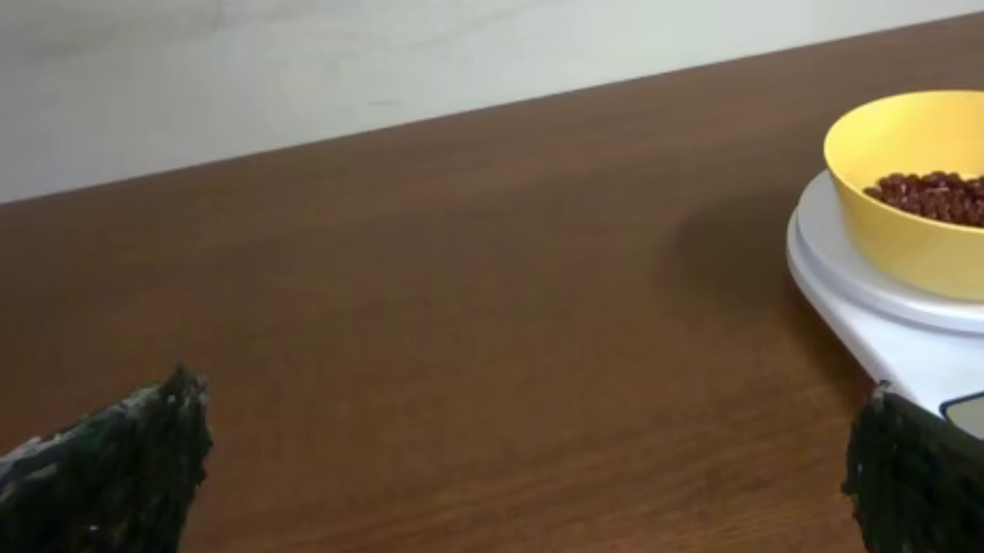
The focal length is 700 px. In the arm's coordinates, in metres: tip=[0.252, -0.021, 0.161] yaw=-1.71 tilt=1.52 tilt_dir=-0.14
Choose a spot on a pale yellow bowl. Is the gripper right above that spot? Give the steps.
Pale yellow bowl: pixel (972, 133)
Where the gripper would land: below the image
Error right in the image ≈ 0.212 m
Error up in the image ≈ 0.256 m
Image right, in the arm's axes = (cos(yaw), sin(yaw)) = (cos(-1.71), sin(-1.71)) = (-0.139, -0.990)
Image up, in the arm's axes = (-sin(yaw), cos(yaw)) = (0.990, -0.139)
Move = error right × image right + error up × image up = 0.212 × (-0.139, -0.990) + 0.256 × (0.990, -0.139) = (0.224, -0.245) m
New position = tip + move = (0.252, -0.021) + (0.224, -0.245) = (0.476, -0.266) m
Length of the move = √(0.224² + (-0.245)²) = 0.332 m
Lined up (within 0.02 m)? 0.332 ≥ 0.02, so no
